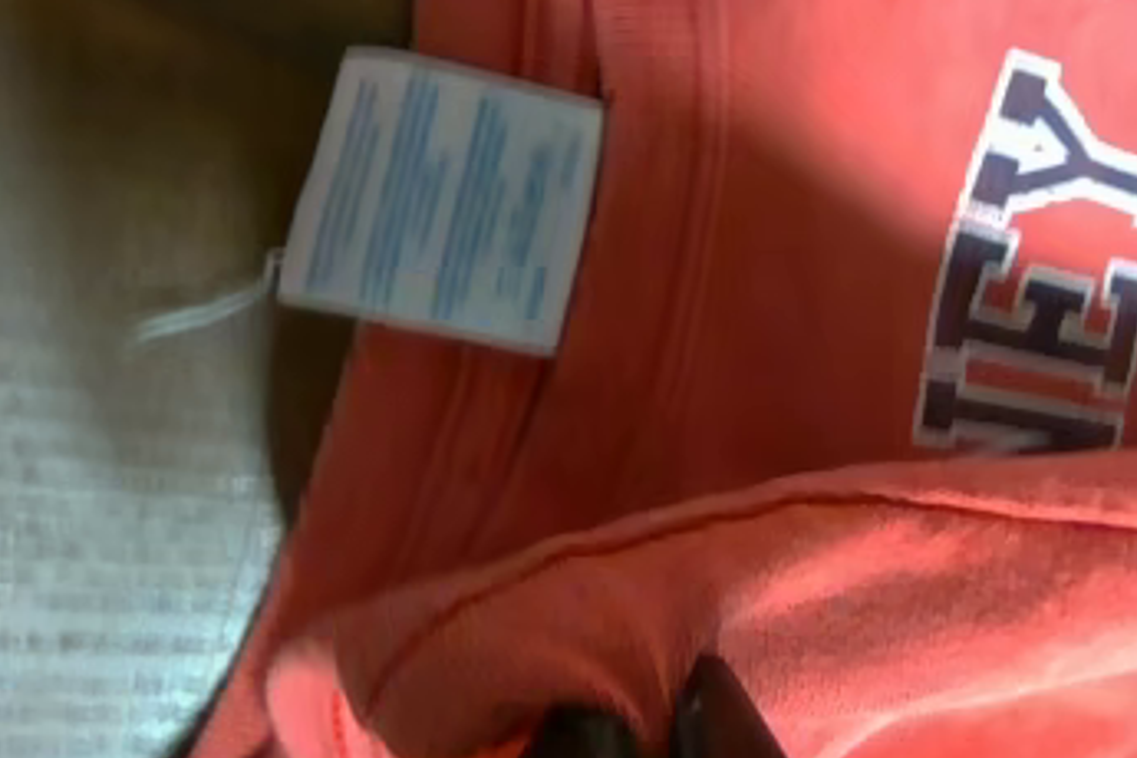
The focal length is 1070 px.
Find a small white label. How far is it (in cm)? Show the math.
Location: (439, 219)
Opposite edges: (313, 170), (581, 237)
Span in the image = √((581 - 313)² + (237 - 170)²) = 276 px
True span ≈ 3.4 cm
Distance = focal length × true span / span in the image = 1070 × 3.4 / 276 = 13.2 cm
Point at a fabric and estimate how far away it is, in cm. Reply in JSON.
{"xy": [1135, 57], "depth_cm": 16.7}
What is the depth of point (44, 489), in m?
0.129
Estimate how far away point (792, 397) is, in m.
0.156
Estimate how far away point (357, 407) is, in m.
0.136
